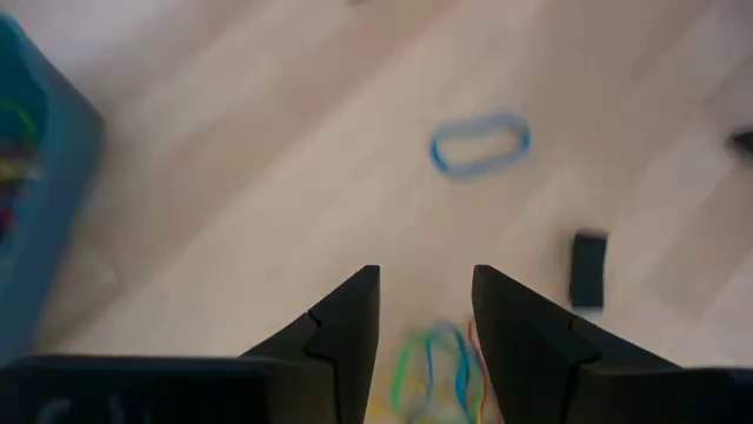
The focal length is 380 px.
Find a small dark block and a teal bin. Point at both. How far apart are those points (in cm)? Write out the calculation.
Small dark block: at (590, 243), depth ≈ 25.0 cm
Teal bin: at (51, 118), depth ≈ 19.3 cm
Gap across the image ≈ 31.4 cm
Depth gap = 25.0 − 19.3 = 5.7 cm
Distance = √(gap across the image² + depth gap²) = √(31.4² + 5.7²) = 31.9 cm
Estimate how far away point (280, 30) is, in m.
0.272
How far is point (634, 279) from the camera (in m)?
0.265
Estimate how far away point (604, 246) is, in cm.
24.8
